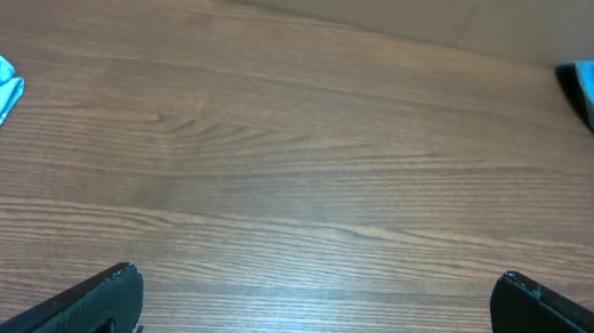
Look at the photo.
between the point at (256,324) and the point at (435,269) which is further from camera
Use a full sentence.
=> Between the point at (435,269) and the point at (256,324), the one that lies farther from the camera is the point at (435,269).
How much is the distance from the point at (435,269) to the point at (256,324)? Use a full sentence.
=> A string stretched from the point at (435,269) to the point at (256,324) would measure 20.3 cm.
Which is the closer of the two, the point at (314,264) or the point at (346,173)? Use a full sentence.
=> Comparing the point at (314,264) and the point at (346,173), the smaller distance from the camera belongs to the point at (314,264).
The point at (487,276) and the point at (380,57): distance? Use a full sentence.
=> The distance separating the point at (487,276) and the point at (380,57) is roughly 36.2 cm.
